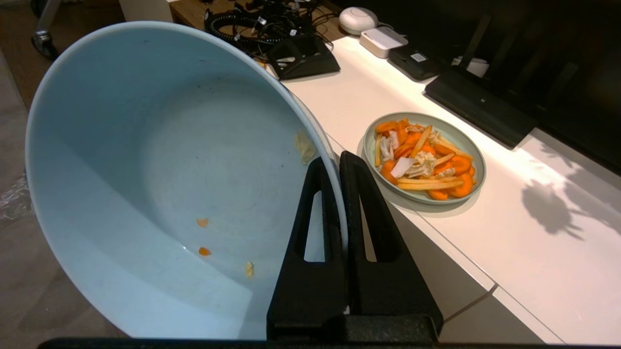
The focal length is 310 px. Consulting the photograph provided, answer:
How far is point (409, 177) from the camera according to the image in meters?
0.477

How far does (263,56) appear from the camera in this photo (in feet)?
2.212

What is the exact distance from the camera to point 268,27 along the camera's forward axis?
0.716 m

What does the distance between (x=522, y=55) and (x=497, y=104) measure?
0.101 meters

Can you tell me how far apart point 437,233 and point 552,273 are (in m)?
0.158

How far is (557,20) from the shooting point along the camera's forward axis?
0.532 metres

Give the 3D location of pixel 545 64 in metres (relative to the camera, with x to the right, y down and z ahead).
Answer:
(0.438, -0.211, 0.572)

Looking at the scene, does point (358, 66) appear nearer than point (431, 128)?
No

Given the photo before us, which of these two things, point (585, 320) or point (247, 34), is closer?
point (585, 320)

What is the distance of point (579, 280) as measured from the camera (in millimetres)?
415

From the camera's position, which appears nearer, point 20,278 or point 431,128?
point 431,128

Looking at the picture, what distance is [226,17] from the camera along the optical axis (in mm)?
751

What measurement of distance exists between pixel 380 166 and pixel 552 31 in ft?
1.320

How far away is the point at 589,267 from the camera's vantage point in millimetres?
430

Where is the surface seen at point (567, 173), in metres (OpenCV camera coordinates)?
(0.456, -0.008, 0.545)

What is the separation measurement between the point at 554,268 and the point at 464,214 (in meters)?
0.132

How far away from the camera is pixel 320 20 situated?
0.808m
